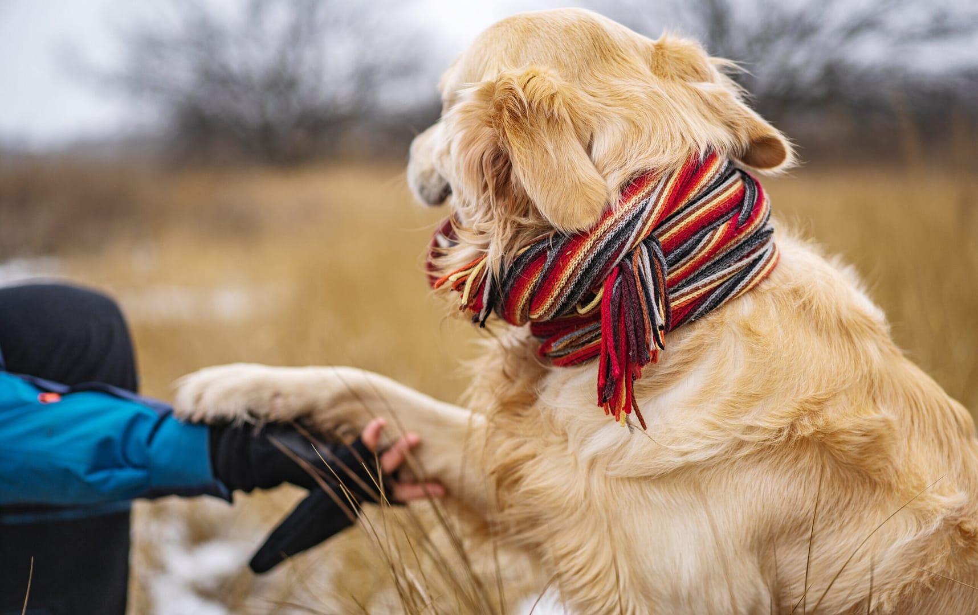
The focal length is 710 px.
camera depth of the striped scarf at [629, 272]	44.1 cm
depth to the surface at [620, 136]	47.3 cm
lens-to-black glove at [278, 466] distance	57.5 cm
the surface at [627, 466] depth from viewpoint	47.2 cm
the surface at [661, 464] camera distance	46.5 cm
the surface at [867, 361] depth (from camera)	47.7 cm
the striped scarf at [629, 272]–the black glove at [278, 466] distance	32.6 cm
